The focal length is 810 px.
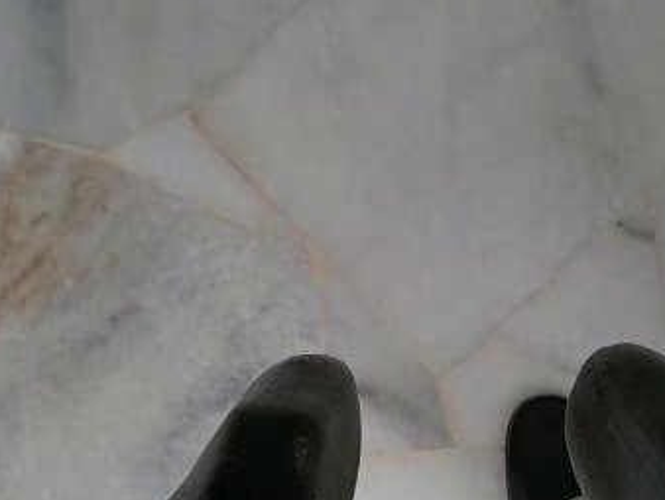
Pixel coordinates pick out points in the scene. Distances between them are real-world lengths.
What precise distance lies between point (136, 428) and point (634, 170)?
47.8cm

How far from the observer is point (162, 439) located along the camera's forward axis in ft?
2.303

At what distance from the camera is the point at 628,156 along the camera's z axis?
0.647 meters

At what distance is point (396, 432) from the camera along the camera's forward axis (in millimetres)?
661

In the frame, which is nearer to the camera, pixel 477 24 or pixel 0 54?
pixel 477 24

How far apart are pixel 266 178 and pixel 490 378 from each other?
257 millimetres

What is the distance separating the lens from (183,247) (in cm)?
71.5

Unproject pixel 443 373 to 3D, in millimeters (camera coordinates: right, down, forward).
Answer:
(93, 103, 658)

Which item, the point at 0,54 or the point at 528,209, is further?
the point at 0,54

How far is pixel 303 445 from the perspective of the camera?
0.235ft

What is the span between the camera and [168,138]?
72.7 centimetres

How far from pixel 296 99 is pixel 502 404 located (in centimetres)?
31.3

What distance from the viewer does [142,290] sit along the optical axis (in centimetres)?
71.9

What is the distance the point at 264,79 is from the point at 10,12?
24.5 cm

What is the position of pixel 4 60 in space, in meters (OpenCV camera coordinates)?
(-0.292, -0.168, 0.767)

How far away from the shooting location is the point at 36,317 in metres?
0.737

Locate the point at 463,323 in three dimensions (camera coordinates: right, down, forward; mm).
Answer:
(109, 62, 659)

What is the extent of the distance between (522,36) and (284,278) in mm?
285

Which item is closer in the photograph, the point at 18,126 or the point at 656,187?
the point at 656,187

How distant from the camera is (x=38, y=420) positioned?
2.387ft

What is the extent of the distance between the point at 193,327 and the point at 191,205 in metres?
0.106
